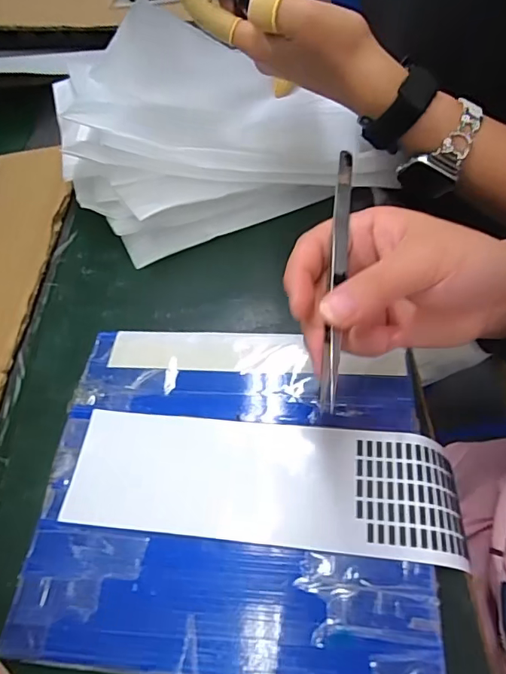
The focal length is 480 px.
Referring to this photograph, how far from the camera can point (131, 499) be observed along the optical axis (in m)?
0.260

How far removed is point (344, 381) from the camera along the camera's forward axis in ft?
0.954

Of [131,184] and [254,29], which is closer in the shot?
[254,29]

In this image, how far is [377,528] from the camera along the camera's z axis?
0.241 metres

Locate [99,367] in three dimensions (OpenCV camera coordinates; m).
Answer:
(-0.102, 0.020, 0.316)

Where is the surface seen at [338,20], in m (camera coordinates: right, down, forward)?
(0.053, -0.197, 0.298)

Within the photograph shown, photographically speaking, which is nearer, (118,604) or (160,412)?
(118,604)

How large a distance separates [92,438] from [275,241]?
0.696ft

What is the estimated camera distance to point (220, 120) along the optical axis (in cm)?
43.1

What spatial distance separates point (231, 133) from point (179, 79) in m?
0.079

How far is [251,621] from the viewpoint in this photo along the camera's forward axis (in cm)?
22.4

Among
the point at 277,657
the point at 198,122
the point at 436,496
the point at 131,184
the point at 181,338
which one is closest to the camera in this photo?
the point at 277,657

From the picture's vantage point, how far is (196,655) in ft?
0.714

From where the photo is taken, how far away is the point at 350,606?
22.4 cm

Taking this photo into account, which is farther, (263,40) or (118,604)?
(263,40)

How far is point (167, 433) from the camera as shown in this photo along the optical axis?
0.916ft

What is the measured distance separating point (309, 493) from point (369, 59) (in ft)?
0.889

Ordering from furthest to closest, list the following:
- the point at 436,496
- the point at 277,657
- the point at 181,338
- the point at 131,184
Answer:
the point at 131,184 → the point at 181,338 → the point at 436,496 → the point at 277,657

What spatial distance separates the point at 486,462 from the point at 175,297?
0.273m

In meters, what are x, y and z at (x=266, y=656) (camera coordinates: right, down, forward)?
(0.006, 0.144, 0.216)

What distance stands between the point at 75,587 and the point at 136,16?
16.69 inches

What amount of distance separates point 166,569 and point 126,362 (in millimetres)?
133

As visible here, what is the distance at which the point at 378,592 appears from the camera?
22.6 cm
